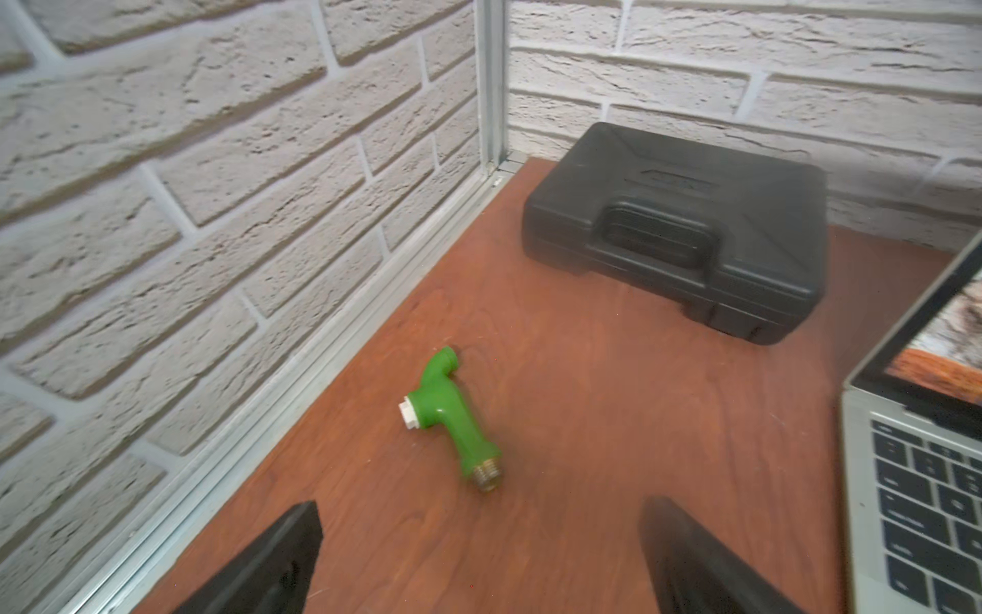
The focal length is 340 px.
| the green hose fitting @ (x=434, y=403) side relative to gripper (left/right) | left |
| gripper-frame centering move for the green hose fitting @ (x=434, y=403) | left by 3.6cm, down by 8.0cm |
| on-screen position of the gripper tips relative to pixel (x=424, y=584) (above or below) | above |
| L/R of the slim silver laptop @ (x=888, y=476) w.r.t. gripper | right |
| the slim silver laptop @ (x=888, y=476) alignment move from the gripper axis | right by 26.1cm, down by 9.8cm |
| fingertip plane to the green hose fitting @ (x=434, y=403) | 13.7cm |
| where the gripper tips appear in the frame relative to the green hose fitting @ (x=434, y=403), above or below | below |
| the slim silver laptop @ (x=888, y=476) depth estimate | 22.2cm |
